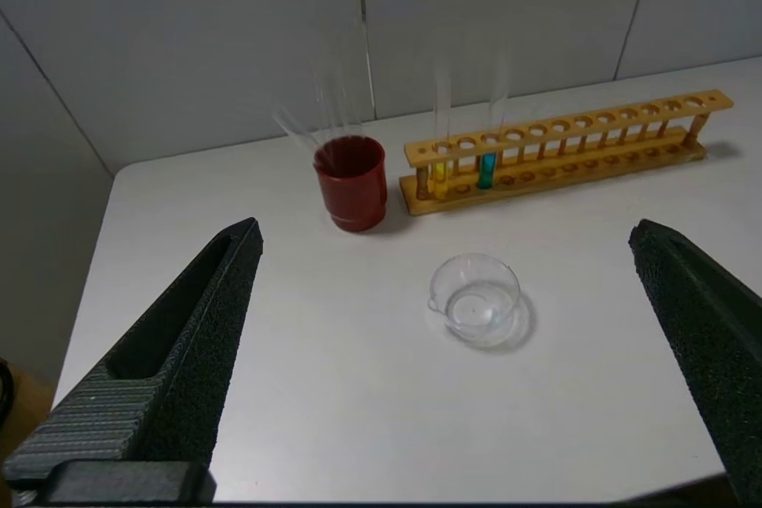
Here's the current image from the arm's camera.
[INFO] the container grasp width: 9 cm
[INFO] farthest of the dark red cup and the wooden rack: The wooden rack
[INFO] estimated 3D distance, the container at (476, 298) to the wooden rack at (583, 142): 26 cm
